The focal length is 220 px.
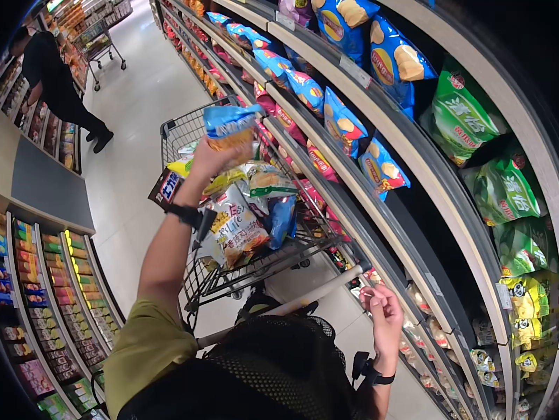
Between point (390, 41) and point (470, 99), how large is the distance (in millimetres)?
163

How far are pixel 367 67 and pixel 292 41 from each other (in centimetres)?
22.9

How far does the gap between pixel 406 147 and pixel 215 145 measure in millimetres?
412

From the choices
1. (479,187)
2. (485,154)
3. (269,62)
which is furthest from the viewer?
(269,62)

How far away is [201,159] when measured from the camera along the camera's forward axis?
0.41 m

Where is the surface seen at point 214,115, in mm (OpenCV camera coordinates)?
(-139, -195, 405)

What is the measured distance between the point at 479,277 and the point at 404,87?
0.46 metres

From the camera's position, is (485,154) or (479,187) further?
(485,154)

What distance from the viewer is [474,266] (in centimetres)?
33.0

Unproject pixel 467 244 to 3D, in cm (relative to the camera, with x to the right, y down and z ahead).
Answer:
(40.5, 7.9, 33.3)

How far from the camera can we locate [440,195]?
14.00 inches

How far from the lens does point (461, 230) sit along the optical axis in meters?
0.34

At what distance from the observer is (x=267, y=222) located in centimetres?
72.7

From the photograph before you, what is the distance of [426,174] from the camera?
36.4cm

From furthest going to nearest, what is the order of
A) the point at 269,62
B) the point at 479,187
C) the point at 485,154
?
the point at 269,62
the point at 485,154
the point at 479,187

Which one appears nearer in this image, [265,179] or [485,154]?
[485,154]

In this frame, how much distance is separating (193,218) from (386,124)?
446 mm

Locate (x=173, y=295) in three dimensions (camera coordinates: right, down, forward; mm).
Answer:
(-188, 150, 325)

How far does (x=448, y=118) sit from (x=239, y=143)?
0.43 meters

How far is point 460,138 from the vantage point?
0.875ft

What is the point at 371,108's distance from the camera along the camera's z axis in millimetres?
393

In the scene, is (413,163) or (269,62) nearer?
(413,163)

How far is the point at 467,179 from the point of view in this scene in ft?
1.07
